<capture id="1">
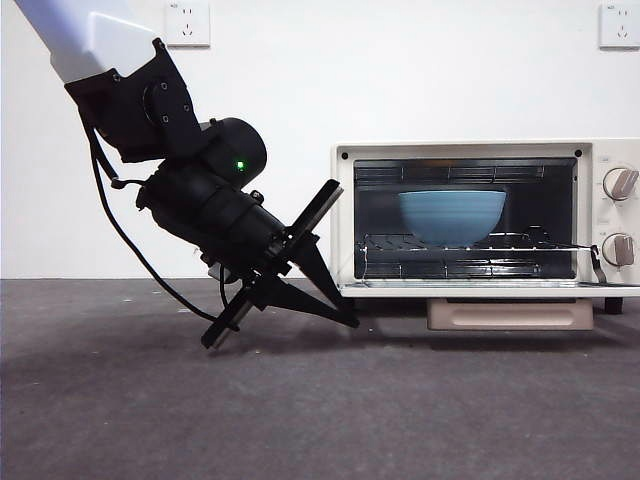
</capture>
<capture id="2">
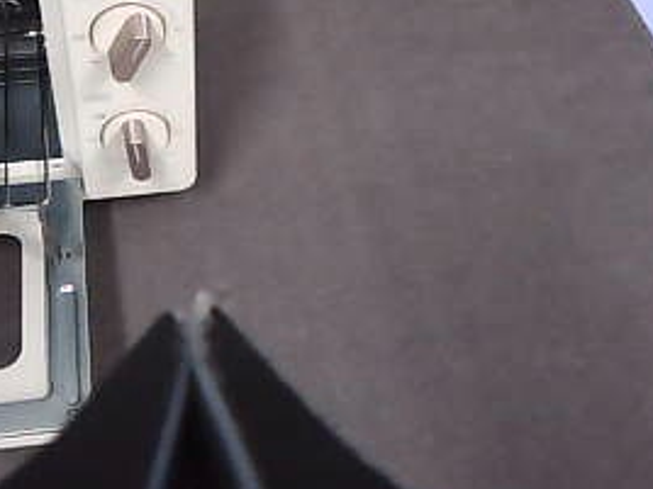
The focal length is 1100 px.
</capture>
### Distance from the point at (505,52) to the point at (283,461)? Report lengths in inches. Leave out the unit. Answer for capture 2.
27.1

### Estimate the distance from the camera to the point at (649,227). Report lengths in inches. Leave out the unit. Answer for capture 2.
26.7

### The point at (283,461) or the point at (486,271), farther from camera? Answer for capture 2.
point at (486,271)

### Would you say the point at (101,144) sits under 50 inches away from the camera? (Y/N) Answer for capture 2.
Y

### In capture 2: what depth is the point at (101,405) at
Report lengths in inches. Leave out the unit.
4.1

